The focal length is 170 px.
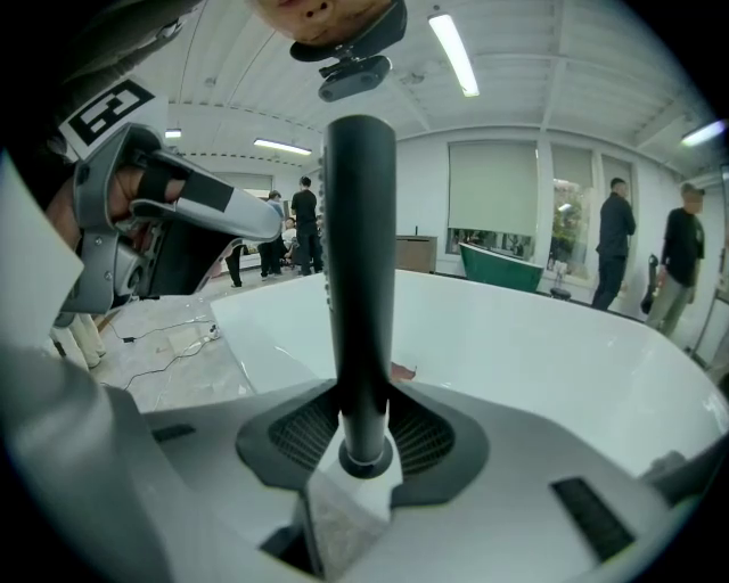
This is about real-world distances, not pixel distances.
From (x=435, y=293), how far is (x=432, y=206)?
2829mm

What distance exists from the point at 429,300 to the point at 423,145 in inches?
132.50

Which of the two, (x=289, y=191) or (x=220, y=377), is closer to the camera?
(x=220, y=377)

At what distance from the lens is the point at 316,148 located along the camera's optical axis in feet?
9.962

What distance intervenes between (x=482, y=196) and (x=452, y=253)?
3.596 feet

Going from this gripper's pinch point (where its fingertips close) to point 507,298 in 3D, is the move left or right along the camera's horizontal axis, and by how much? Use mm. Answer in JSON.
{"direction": "right", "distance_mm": 444}

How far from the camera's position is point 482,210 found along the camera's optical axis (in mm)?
2335

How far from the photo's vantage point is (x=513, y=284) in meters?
1.782

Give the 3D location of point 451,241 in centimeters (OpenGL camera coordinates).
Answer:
(152.0, 87.9, -279.9)

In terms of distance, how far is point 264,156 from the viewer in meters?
3.107

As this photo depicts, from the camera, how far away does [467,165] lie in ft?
7.271

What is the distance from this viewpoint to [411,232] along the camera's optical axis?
3.116 meters

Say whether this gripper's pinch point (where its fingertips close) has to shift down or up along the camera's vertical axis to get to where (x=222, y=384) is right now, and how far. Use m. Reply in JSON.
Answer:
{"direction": "down", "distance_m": 0.475}

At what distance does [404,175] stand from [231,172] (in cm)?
385.0

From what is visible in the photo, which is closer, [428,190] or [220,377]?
[220,377]

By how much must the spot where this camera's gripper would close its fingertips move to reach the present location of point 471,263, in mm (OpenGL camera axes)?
(1412, 425, -1966)

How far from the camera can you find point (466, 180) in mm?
2315

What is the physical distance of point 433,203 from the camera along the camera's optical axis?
273.6 cm

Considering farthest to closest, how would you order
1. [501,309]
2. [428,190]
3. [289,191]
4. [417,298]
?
[289,191], [428,190], [417,298], [501,309]

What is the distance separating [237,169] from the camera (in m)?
2.916

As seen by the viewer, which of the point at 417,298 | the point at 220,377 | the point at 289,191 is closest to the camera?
the point at 417,298

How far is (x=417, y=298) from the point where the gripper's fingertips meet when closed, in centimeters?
52.3

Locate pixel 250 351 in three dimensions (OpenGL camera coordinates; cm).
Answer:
(-22.9, -11.8, -29.0)

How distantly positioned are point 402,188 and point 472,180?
1.253m

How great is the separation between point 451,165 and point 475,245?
144.1 cm

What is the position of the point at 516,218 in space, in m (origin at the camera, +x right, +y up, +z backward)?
(2.364, 1.154, -2.055)

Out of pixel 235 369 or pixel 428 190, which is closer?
pixel 235 369
